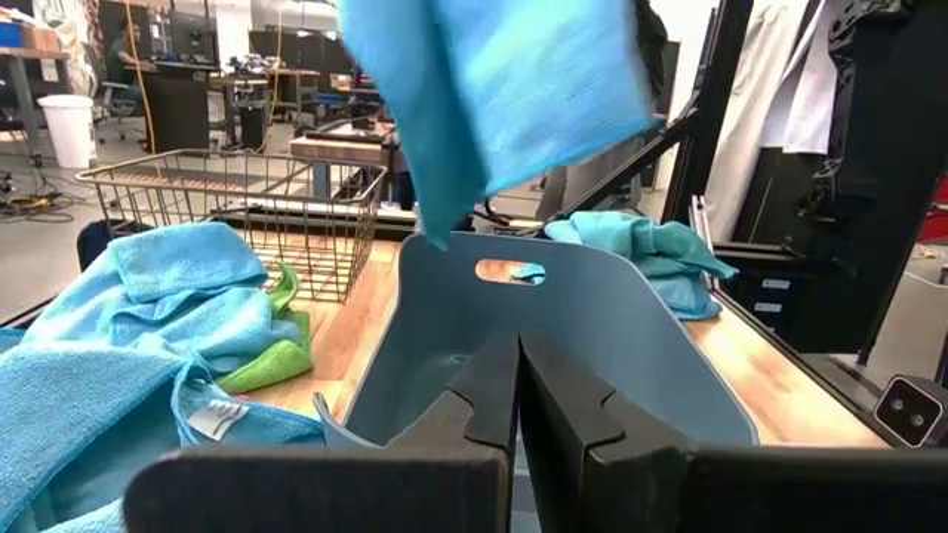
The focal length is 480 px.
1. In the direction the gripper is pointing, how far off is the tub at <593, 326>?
About 277 mm along the axis.
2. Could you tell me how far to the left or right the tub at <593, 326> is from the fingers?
From here, 89 mm right.
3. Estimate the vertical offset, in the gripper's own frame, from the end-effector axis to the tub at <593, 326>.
It's 131 mm down in the gripper's frame.
